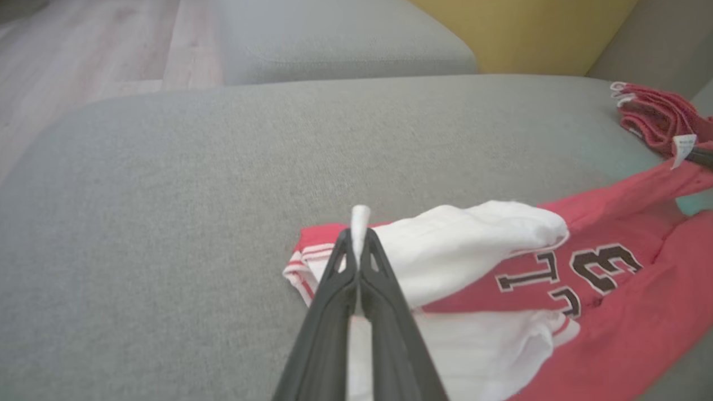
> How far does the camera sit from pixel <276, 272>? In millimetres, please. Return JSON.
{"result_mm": 192}
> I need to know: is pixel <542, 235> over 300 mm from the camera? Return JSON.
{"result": false}
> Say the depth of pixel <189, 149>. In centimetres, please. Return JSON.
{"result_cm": 26.4}
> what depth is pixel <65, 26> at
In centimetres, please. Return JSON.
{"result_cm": 120.6}
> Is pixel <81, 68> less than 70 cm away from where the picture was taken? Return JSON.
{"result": false}
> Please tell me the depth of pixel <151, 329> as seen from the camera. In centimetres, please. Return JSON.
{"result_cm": 16.4}
